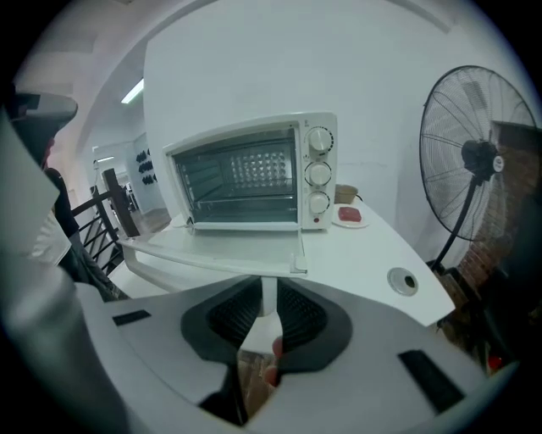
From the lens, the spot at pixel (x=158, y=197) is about 120.8in away.
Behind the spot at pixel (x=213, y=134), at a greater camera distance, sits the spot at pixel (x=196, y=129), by 12.3in.
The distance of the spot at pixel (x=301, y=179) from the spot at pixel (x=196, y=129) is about 25.8in.
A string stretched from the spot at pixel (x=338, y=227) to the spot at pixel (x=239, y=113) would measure 24.6in.
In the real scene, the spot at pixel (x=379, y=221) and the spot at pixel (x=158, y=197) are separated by 182.6in, point to point.
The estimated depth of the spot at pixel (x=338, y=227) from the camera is 13.0in.
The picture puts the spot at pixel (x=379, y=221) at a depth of 12.9in.
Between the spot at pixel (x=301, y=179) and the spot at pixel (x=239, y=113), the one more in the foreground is the spot at pixel (x=301, y=179).
